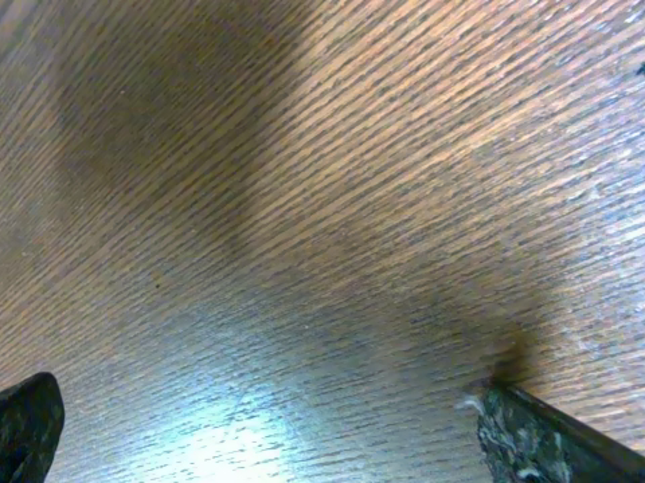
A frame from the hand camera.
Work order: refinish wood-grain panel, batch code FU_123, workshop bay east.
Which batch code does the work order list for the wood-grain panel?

The work order lists batch code FU_123.

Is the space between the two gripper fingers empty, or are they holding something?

The space between the fingers is empty.

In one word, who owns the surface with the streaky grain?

Unknown

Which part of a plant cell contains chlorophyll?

The chloroplast

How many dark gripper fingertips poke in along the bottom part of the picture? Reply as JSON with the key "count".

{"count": 2}

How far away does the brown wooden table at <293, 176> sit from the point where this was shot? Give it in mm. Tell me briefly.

106 millimeters, roughly.

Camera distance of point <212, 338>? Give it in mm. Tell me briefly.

The depth is 126 millimeters.

